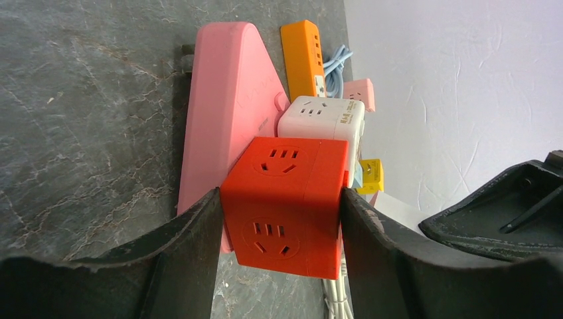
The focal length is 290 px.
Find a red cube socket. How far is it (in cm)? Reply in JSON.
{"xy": [286, 179], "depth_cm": 13.9}
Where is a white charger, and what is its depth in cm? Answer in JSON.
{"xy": [317, 117], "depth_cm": 20.5}
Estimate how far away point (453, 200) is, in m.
0.73
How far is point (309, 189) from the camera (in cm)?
13.2
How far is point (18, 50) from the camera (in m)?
0.11
